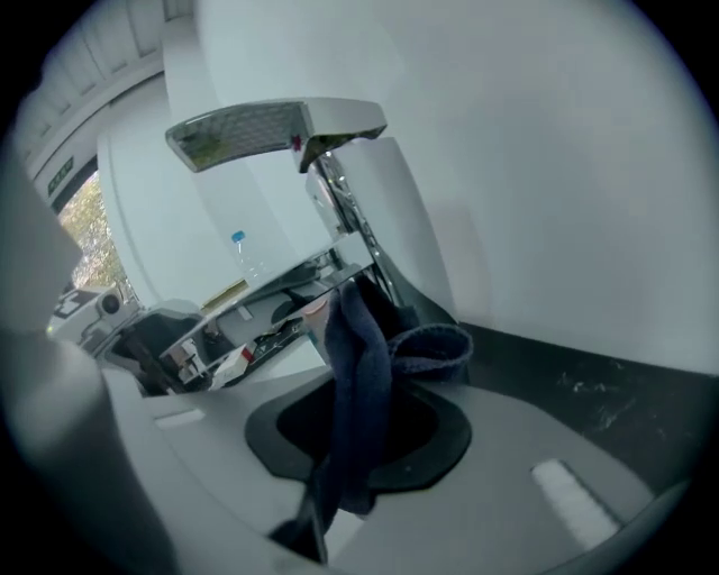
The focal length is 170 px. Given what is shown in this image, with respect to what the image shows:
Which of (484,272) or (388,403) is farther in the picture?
(484,272)

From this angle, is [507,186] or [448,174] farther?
[448,174]

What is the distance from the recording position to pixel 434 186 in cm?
11.2

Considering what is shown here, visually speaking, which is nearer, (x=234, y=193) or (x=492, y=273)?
(x=492, y=273)

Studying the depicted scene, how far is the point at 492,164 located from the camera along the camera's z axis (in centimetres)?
7.4

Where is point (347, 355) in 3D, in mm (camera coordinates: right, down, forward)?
(-8, 38, 85)

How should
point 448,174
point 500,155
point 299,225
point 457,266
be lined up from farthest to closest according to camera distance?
point 299,225
point 457,266
point 448,174
point 500,155

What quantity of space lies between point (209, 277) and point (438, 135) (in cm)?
93.8

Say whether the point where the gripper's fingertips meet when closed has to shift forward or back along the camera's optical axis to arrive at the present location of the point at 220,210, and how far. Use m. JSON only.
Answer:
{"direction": "forward", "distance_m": 0.308}

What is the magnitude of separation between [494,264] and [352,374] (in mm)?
124

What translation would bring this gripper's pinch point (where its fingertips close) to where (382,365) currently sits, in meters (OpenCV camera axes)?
(0.017, -0.012, -0.028)

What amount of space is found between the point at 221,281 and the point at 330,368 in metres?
0.860

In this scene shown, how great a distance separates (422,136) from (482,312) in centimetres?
15.3

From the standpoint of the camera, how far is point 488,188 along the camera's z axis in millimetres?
85

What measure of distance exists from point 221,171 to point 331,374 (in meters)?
0.678

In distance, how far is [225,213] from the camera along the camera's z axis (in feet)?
1.389

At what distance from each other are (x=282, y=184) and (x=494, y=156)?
39.2 cm

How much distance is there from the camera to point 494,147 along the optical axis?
0.221 ft

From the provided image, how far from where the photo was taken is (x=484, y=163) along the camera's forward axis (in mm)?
77

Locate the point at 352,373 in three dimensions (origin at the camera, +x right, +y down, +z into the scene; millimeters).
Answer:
(-5, 46, 81)

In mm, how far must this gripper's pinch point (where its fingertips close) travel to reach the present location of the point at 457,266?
115

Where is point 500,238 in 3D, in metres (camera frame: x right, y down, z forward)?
(0.095, -0.031, 0.096)

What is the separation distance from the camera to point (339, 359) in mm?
84

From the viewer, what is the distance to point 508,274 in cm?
10.3

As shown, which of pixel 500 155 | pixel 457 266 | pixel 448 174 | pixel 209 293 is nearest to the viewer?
pixel 500 155

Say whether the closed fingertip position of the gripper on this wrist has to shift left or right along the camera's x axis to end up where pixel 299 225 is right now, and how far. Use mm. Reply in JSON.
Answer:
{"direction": "left", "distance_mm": 154}

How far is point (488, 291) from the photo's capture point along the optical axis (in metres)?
0.123
